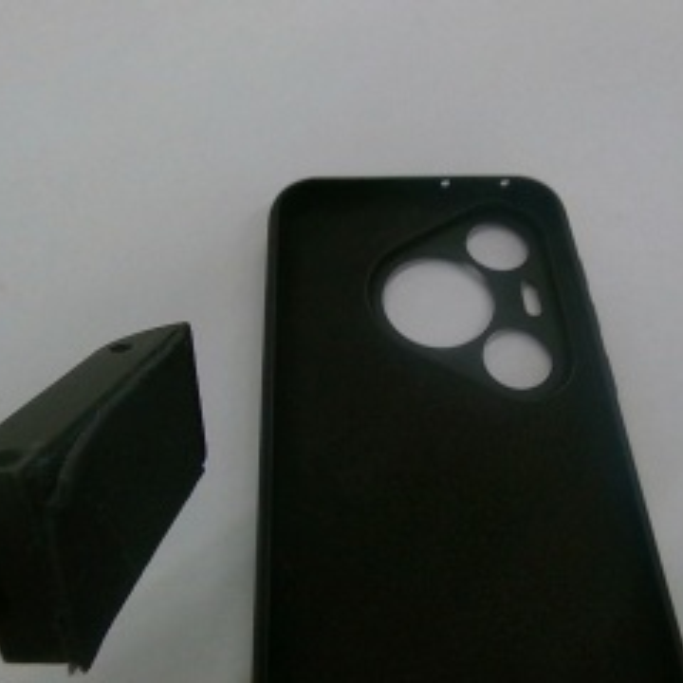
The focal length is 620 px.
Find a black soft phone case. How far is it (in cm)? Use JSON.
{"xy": [459, 562], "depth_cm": 12.8}
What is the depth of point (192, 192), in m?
0.175
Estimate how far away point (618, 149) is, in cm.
20.1
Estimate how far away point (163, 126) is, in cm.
18.7
